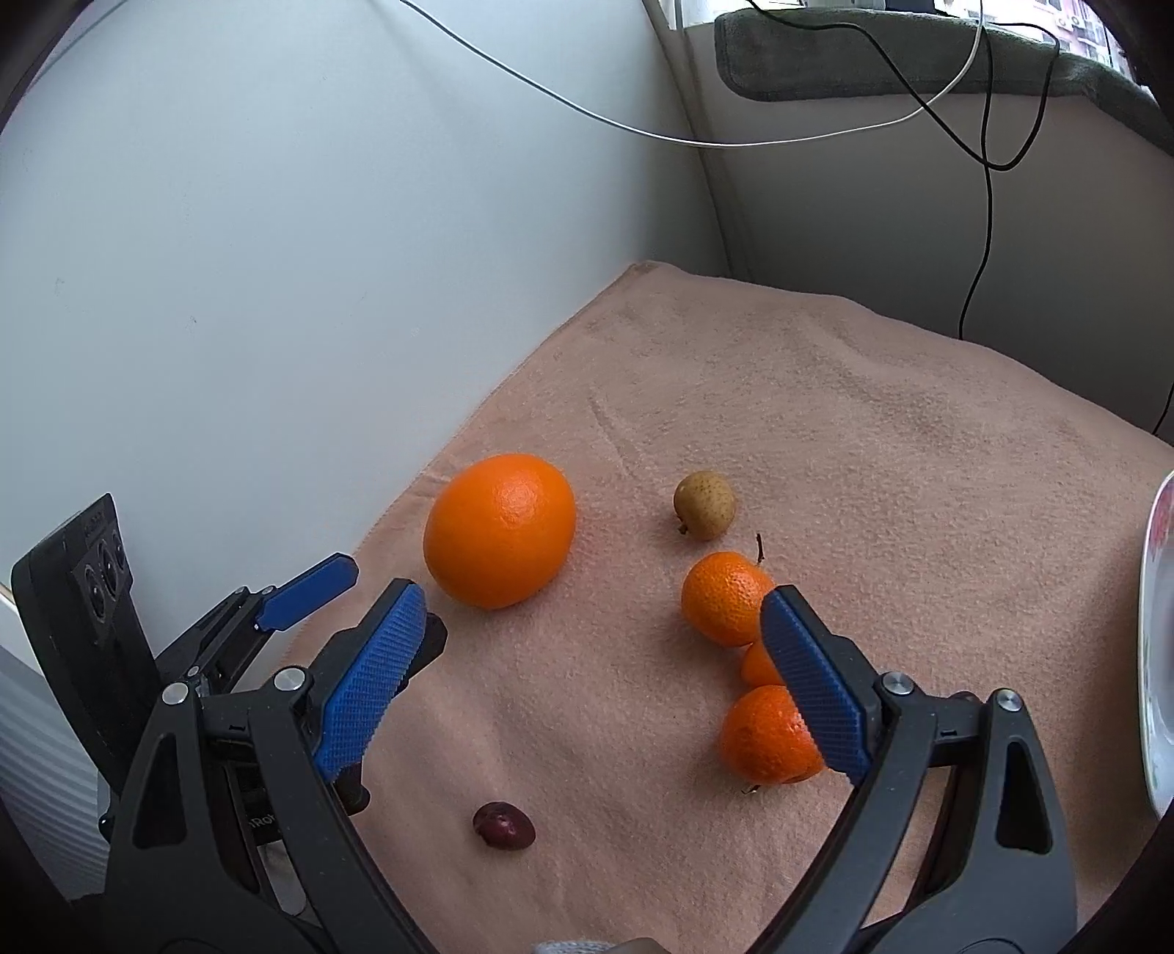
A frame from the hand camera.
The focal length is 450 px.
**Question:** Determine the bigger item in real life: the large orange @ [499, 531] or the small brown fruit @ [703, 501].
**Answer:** large orange

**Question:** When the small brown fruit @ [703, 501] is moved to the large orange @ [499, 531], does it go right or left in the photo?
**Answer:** left

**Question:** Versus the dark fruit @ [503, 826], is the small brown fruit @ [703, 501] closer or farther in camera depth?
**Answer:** farther

